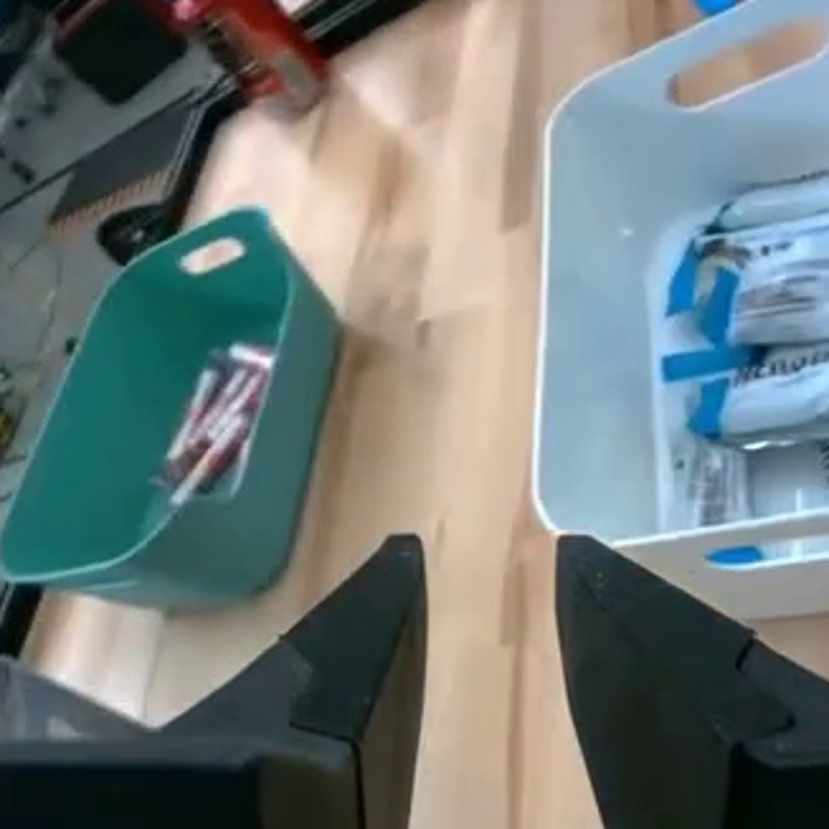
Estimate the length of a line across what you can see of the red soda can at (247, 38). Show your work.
Physical size ≈ 6.1 cm
Edge pixels: (218, 62), (283, 9)
Apparent size = √((283 - 218)² + (62 - 9)²) = 84 px
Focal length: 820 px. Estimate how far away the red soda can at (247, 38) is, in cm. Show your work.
Depth = focal length × physical size / apparent size = 820 × 6.1 / 84 = 59.5 cm
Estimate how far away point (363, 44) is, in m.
0.645
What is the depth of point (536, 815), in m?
0.265
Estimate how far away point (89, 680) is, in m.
0.442
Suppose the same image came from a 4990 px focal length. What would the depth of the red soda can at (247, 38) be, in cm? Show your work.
Depth = focal length × physical size / apparent size = 4990 × 6.1 / 84 = 362.4 cm
